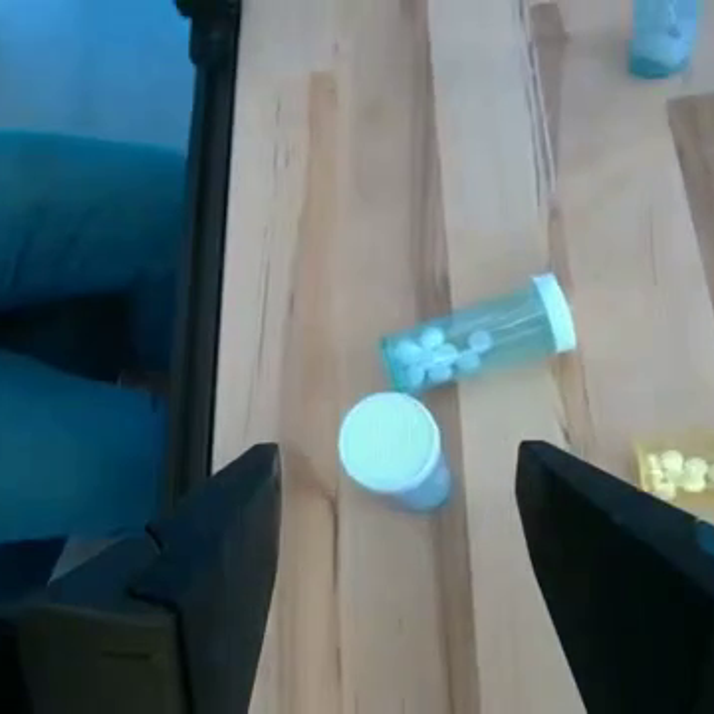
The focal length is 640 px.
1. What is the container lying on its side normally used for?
Holding pills
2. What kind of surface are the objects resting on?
They are resting on a light wooden tabletop with visible grain.
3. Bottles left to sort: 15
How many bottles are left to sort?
15 bottles
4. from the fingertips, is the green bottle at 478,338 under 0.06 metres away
No
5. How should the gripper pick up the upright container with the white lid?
Close the jaws gently around its sides and lift it straight up without tipping it.
